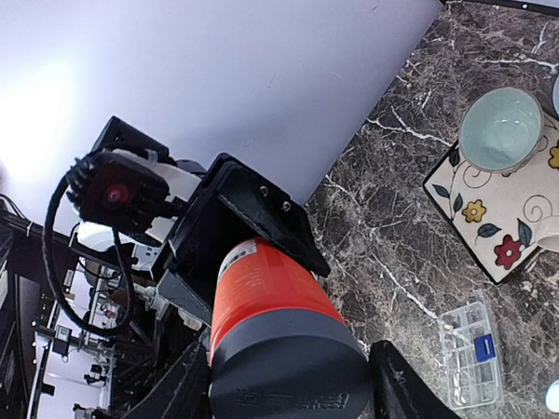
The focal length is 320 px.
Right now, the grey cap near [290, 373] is 1.2 centimetres from the gripper tips.
